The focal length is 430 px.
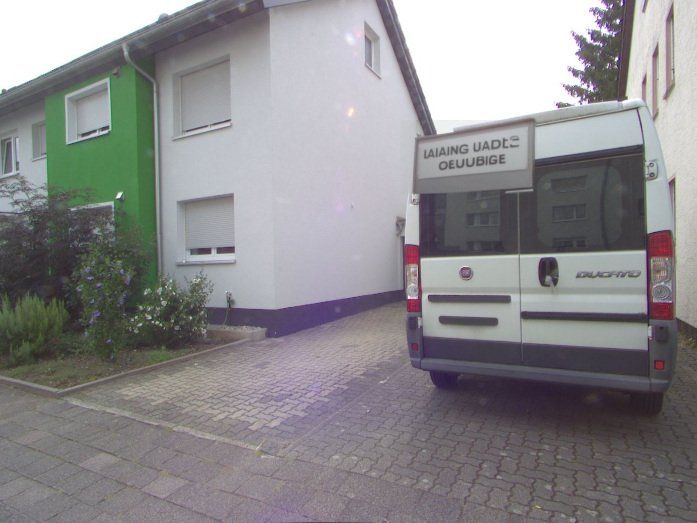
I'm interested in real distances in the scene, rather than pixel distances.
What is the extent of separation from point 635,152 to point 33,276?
9.22m

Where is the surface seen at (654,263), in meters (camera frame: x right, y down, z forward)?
(2.19, 0.01, 3.21)

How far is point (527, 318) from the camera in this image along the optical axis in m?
3.52

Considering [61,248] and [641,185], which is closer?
[641,185]

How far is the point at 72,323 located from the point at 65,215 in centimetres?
200

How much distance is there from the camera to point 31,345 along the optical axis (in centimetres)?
595

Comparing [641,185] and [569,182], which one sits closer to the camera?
[641,185]

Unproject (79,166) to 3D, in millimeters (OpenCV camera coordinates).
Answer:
(-6484, -2195, 9957)

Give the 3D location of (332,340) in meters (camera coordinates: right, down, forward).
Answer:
(-0.31, 1.38, 7.71)

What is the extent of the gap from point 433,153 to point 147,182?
287 inches

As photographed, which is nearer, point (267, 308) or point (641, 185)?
point (641, 185)

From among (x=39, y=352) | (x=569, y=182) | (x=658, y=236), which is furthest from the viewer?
(x=39, y=352)

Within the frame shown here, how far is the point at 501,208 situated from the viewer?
364 cm

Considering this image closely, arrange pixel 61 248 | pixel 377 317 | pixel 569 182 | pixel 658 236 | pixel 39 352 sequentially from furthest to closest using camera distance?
pixel 377 317 > pixel 61 248 > pixel 39 352 > pixel 569 182 > pixel 658 236

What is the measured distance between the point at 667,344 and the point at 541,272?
920 mm

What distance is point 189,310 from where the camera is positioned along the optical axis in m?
7.00

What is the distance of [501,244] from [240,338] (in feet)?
17.8

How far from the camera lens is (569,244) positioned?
3.41 meters

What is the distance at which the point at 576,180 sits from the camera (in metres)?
3.40

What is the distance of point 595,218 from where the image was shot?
3336 mm

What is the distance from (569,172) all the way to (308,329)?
6345 millimetres

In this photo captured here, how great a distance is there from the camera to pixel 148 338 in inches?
275

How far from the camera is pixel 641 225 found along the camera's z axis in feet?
10.5
